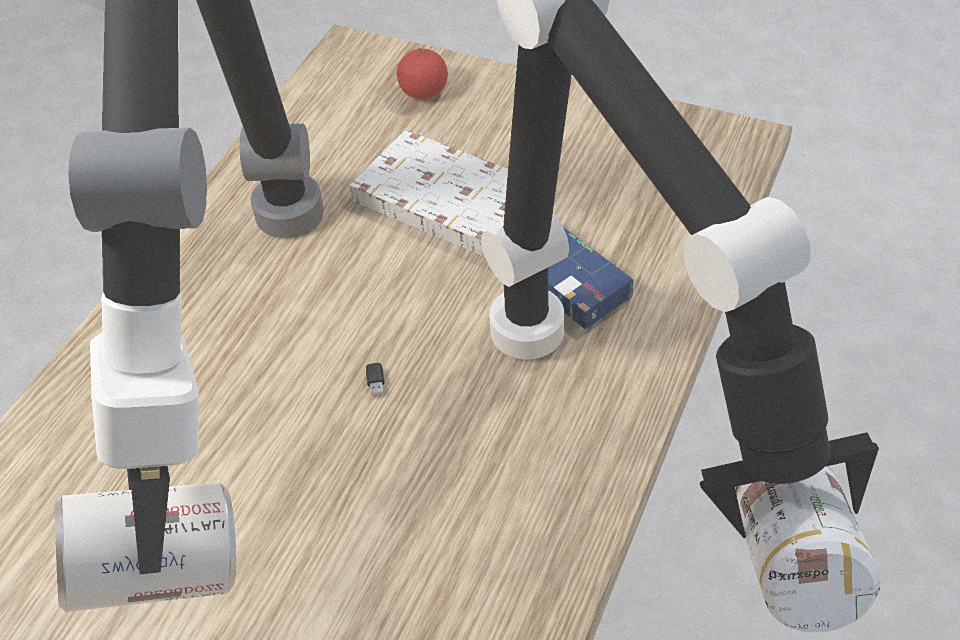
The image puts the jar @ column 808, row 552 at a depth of 32 inches.
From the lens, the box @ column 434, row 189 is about 51 inches away.
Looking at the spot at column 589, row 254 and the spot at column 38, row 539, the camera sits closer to the spot at column 38, row 539.
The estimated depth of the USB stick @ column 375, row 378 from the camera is 45 inches.
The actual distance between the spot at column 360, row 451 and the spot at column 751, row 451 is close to 16 inches.
